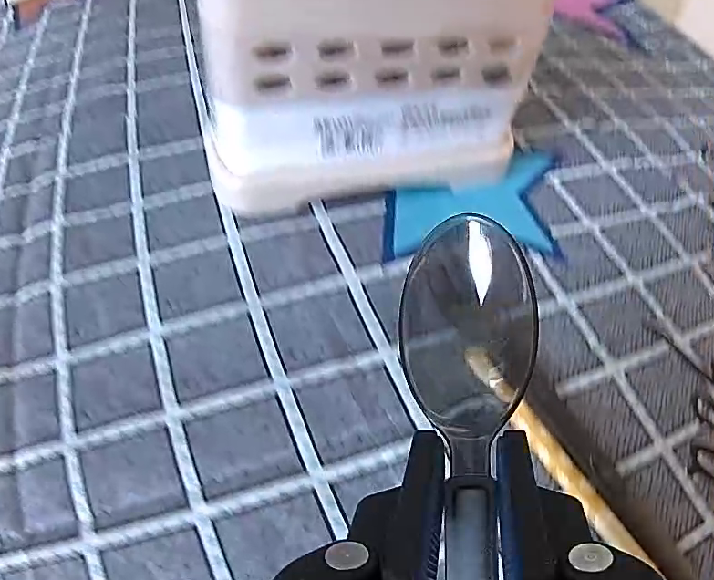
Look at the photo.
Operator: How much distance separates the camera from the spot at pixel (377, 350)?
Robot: 22.0 centimetres.
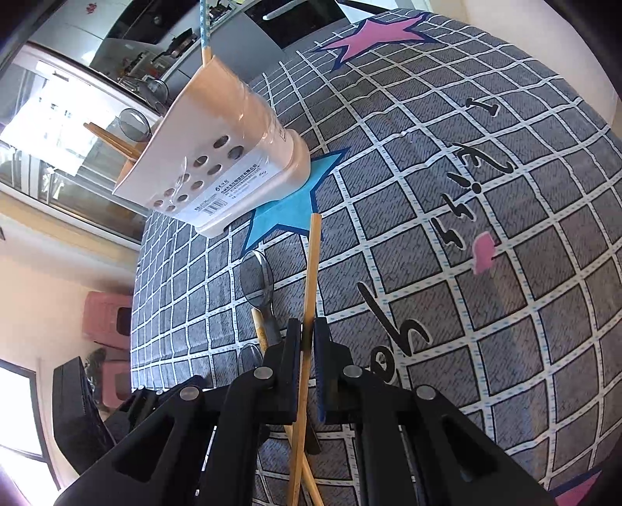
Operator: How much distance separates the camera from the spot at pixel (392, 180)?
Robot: 15.7 centimetres.
